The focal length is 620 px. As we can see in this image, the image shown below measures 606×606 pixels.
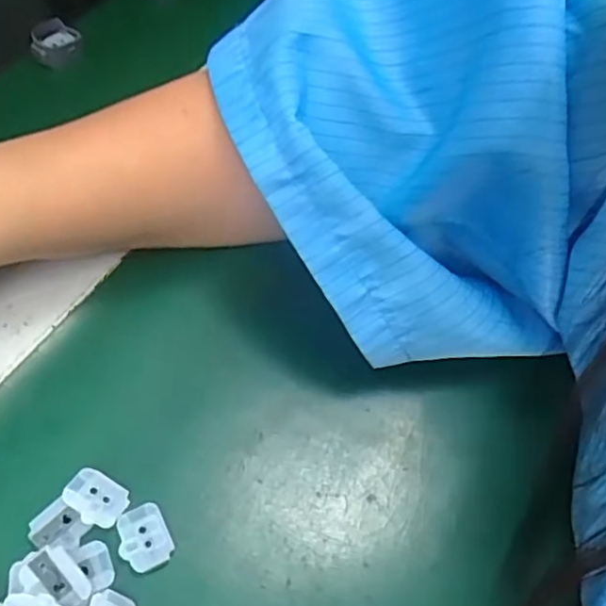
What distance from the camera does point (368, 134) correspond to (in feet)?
0.784

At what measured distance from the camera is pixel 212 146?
0.236 meters

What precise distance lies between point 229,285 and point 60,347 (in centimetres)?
7.7

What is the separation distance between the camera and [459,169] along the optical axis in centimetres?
22.0

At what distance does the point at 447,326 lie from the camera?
0.235m

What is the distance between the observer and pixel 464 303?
23.7 cm

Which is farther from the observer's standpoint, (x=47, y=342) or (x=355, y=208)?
(x=47, y=342)

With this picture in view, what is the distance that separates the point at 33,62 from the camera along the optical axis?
353 millimetres

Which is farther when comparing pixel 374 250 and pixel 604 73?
pixel 374 250

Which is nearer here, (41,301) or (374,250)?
(374,250)

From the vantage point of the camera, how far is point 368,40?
23.9 cm

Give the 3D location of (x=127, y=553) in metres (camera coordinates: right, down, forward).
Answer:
(-0.059, 0.085, 0.202)

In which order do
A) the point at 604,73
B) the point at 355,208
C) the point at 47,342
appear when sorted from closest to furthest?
the point at 604,73
the point at 355,208
the point at 47,342

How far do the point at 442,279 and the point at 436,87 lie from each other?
6.9cm

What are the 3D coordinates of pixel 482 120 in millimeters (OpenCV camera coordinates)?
(57, -59, 211)

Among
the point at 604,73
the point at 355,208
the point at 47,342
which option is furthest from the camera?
the point at 47,342

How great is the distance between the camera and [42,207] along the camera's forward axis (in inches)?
8.59

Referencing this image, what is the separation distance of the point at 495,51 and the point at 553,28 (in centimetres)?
1.7

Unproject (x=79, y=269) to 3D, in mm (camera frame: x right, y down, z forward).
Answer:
(-98, -15, 267)

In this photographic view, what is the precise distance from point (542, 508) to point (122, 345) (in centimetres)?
17.4

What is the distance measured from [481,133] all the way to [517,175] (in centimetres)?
1.8

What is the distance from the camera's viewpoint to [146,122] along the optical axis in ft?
0.780

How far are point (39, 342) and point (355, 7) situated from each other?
17.8cm
